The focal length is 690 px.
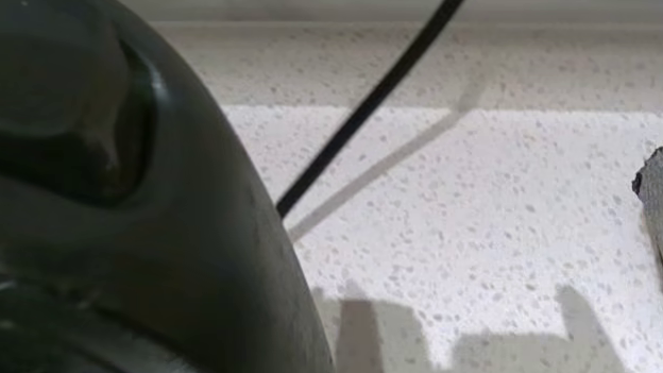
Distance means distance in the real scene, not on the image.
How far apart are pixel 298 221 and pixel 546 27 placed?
0.450ft

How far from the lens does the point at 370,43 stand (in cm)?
31.0

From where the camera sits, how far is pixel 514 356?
0.265 metres

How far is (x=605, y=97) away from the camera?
31.5 cm

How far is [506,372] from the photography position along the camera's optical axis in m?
0.261

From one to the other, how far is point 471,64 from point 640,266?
11.5cm

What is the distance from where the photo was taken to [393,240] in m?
0.300

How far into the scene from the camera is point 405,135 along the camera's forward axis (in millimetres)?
328

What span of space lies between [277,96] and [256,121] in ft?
0.051

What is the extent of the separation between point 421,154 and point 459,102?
30 millimetres

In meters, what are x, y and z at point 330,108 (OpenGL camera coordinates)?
(0.000, 0.036, -0.322)

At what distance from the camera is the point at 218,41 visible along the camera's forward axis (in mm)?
313

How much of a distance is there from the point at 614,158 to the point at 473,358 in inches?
4.82

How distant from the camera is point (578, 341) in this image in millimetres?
267

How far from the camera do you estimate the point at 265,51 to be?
12.41 inches

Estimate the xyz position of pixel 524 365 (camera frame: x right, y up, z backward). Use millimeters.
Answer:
(74, -69, -263)

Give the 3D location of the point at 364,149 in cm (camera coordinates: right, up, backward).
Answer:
(1.6, 1.7, -32.8)

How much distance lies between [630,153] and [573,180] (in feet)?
0.100
